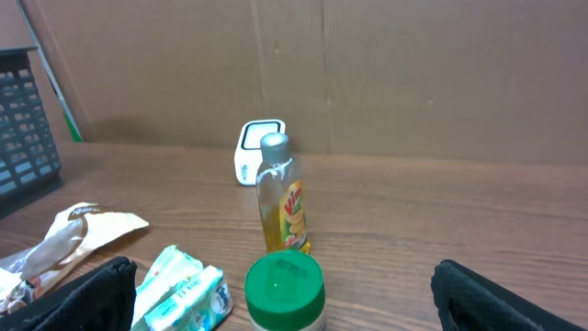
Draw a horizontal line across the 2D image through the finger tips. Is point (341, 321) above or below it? below
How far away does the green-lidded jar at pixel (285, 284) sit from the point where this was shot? 24 centimetres
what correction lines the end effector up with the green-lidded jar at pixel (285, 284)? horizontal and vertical 1 centimetre to the left; 12 centimetres down
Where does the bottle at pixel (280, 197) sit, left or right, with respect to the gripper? left
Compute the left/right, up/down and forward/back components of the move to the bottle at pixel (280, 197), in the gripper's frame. 1 centimetre left, 9 centimetres down, 21 centimetres forward
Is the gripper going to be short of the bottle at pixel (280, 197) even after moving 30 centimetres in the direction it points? no
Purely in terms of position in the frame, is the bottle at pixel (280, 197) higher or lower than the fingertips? higher
